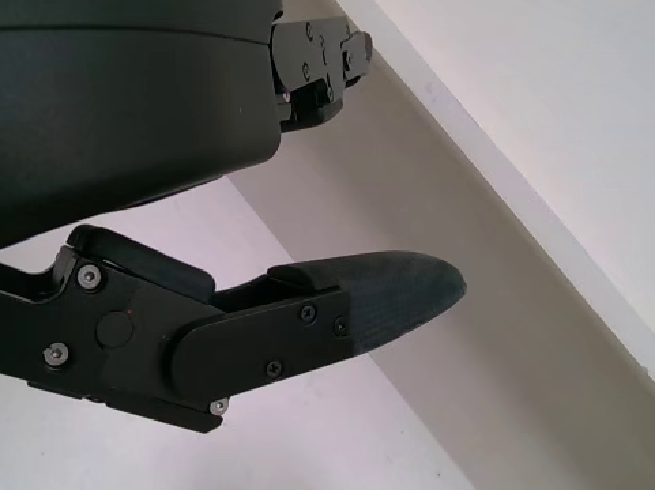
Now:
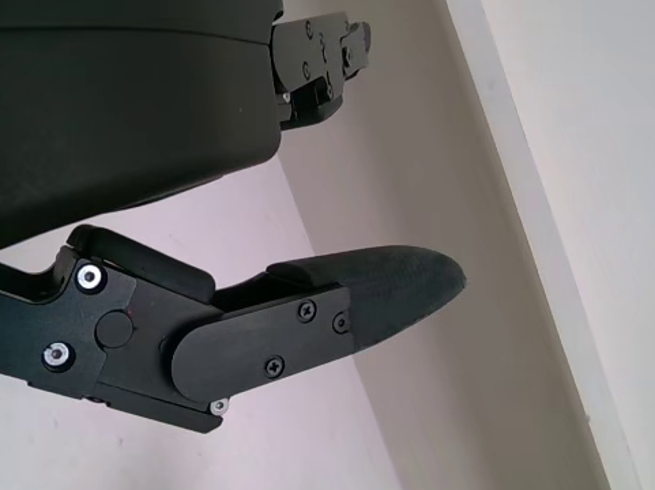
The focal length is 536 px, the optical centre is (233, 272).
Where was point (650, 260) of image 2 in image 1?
[621, 176]
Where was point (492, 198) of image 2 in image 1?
[450, 167]
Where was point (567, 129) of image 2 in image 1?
[495, 85]
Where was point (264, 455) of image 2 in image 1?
[311, 475]
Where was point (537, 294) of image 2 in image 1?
[526, 242]
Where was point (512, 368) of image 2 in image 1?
[532, 320]
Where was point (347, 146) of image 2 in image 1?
[303, 166]
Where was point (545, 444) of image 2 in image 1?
[594, 386]
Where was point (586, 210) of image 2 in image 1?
[542, 150]
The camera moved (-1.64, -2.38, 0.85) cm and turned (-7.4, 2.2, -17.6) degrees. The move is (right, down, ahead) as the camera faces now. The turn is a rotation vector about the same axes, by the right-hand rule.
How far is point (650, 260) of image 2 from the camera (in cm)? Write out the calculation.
Match in image 1: (621, 176)
Lens distortion: small
Without the rotation = (621, 176) rotated by (7.4, -2.2, 17.6) degrees = (618, 227)
Shift in y = 227 − 260 = -33 px
Pixels from centre = 227 − 272 = -45 px
Depth = (focal length × move down − pixels from centre × move ahead) / shift = (536 × (-2.38) − (-45) × 0.85) / (-33) = (-1275.68 − (-38.25)) / (-33) = -1237.43 / (-33) = 37.5 cm
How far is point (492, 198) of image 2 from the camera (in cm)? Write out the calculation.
Match in image 1: (450, 167)
Lens distortion: small
Without the rotation = (450, 167) rotated by (7.4, -2.2, 17.6) degrees = (464, 166)
Shift in y = 166 − 198 = -32 px
Pixels from centre = 166 − 272 = -106 px
Depth = (focal length × move down − pixels from centre × move ahead) / shift = (536 × (-2.38) − (-106) × 0.85) / (-32) = (-1275.68 − (-90.1)) / (-32) = -1185.58 / (-32) = 37.0 cm
